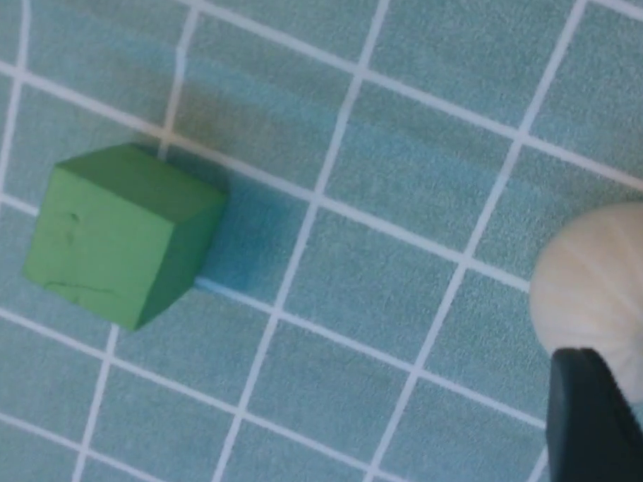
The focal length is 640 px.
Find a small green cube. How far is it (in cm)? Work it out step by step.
Position in the image: (127, 222)
Edge pixels: (45, 196), (197, 270)
Size in pixels = √((197 − 45)² + (270 − 196)²) = 169 px
True size ≈ 4.6 cm
Depth = focal length × true size / size in pixels = 640 × 4.6 / 169 = 17.4 cm
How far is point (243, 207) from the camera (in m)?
0.196
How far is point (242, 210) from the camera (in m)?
0.197
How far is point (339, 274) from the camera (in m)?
0.198
